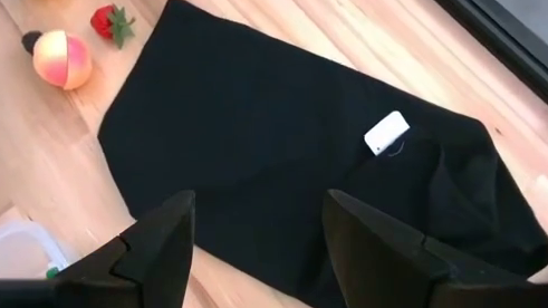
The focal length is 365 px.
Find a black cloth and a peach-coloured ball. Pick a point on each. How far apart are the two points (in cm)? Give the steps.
Black cloth: at (300, 184), depth ~ 33.6 cm
Peach-coloured ball: at (61, 59), depth ~ 32.5 cm
Difference in the image plane ~ 24.4 cm
Depth difference = 33.6 - 32.5 = 1.1 cm
Distance = sqrt(difference in the image plane**2 + depth difference**2) = sqrt(24.4**2 + 1.1**2) = 24.4 cm
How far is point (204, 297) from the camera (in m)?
0.310
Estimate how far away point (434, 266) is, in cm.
6.3
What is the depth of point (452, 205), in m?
0.309
